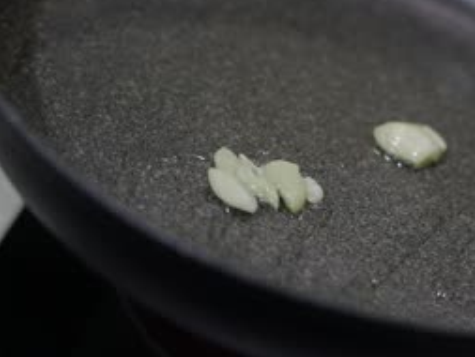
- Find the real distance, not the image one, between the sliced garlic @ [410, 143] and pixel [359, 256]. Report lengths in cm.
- 6.1 centimeters
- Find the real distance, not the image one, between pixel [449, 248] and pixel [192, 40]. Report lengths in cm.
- 11.8 centimeters
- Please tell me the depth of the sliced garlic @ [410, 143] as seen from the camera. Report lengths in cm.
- 48.7 centimeters
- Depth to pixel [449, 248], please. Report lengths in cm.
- 45.8 centimeters
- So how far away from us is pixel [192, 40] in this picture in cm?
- 50.3 centimeters
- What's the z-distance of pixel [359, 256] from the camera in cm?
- 44.1 centimeters
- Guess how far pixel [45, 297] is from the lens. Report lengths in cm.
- 44.6 centimeters
